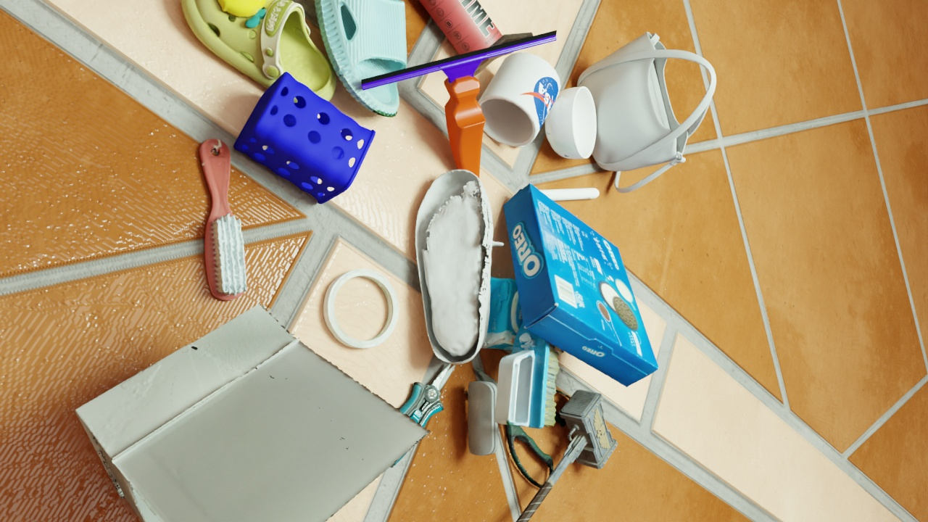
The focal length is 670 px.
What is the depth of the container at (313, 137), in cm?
72.2
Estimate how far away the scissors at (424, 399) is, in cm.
79.8
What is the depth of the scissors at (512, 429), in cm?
88.8
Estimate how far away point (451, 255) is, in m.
0.795
